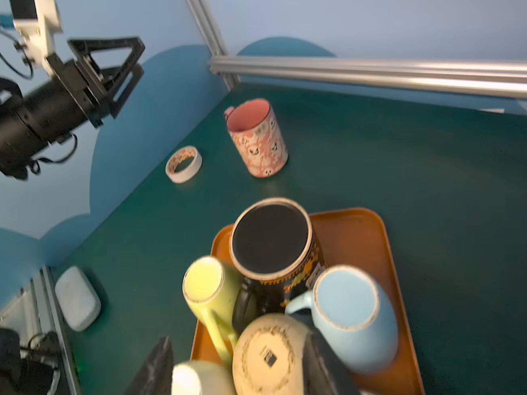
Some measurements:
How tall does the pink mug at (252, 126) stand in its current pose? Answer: 11.8 cm
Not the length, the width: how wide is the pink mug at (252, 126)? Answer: 8.1 cm
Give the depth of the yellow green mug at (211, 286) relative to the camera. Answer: 32.2 cm
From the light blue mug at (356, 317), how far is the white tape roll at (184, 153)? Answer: 54.1 cm
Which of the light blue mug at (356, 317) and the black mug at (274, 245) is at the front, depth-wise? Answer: the light blue mug
